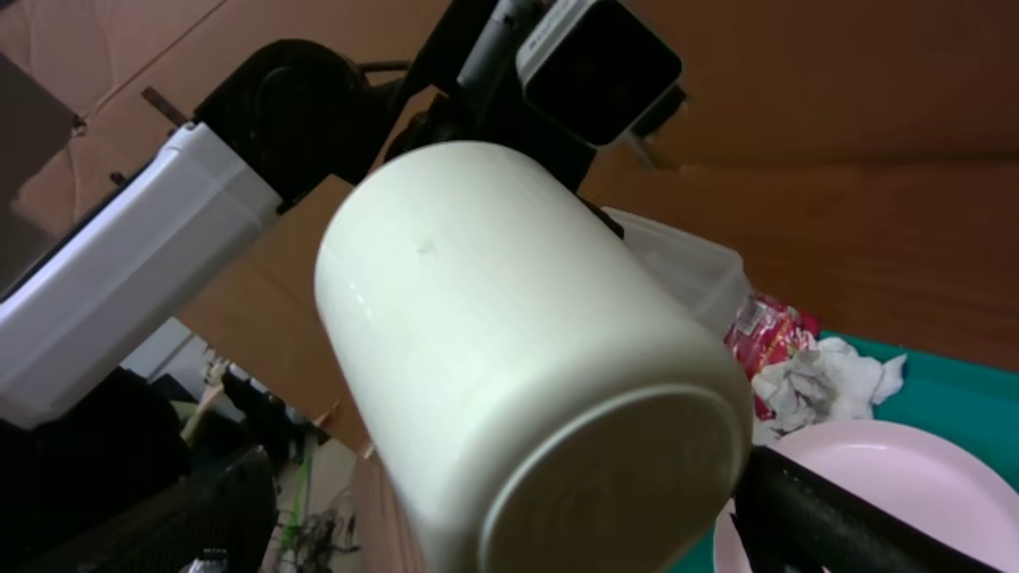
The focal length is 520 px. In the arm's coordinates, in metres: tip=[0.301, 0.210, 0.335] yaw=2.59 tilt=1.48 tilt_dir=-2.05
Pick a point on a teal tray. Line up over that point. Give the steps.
Teal tray: pixel (957, 400)
Going straight down, the gripper lands at: (503, 473)
Error right in the image: about 0.134 m
Error up in the image: about 0.208 m
Image right, in the arm's axes = (cos(yaw), sin(yaw)) = (cos(2.59), sin(2.59)) = (-0.852, 0.524)
Image up, in the arm's axes = (-sin(yaw), cos(yaw)) = (-0.524, -0.852)
Move = error right * image right + error up * image up = 0.134 * (-0.852, 0.524) + 0.208 * (-0.524, -0.852) = (-0.223, -0.107) m
Goal = tip + move = (0.301, 0.210) + (-0.223, -0.107) = (0.078, 0.103) m
Length of the move = sqrt((-0.223)^2 + (-0.107)^2) = 0.247 m
Lined up before the move (within 0.02 m)? 0.247 >= 0.02, so no
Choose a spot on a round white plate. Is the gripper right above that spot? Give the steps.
Round white plate: pixel (908, 470)
Going straight down, the gripper lands at: (503, 473)
Error right in the image: about 0.079 m
Error up in the image: about 0.172 m
Image right, in the arm's axes = (cos(yaw), sin(yaw)) = (cos(2.59), sin(2.59)) = (-0.852, 0.524)
Image up, in the arm's axes = (-sin(yaw), cos(yaw)) = (-0.524, -0.852)
Move = error right * image right + error up * image up = 0.079 * (-0.852, 0.524) + 0.172 * (-0.524, -0.852) = (-0.157, -0.105) m
Goal = tip + move = (0.301, 0.210) + (-0.157, -0.105) = (0.144, 0.105) m
Length of the move = sqrt((-0.157)^2 + (-0.105)^2) = 0.189 m
Lined up (within 0.02 m)? 0.189 >= 0.02, so no
